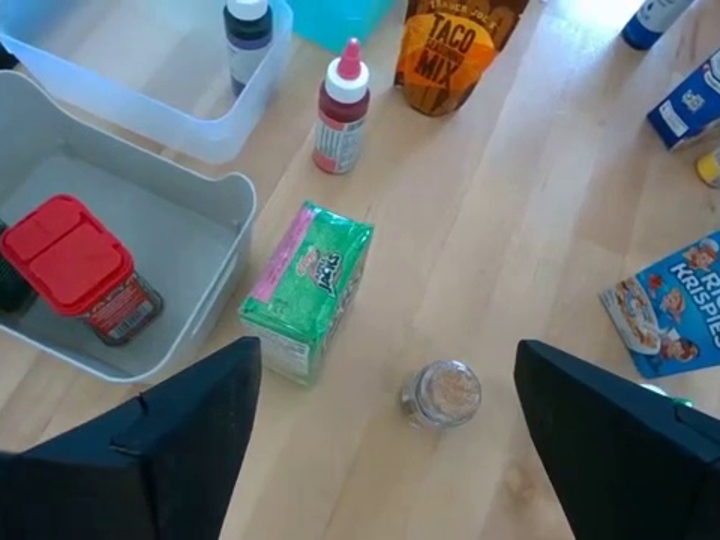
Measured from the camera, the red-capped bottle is 0.312 m away.
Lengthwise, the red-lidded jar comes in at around 0.096 m.
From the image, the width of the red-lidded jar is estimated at 0.047 m.
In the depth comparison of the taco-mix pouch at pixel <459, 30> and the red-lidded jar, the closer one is the red-lidded jar.
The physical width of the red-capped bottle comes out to 0.032 m.
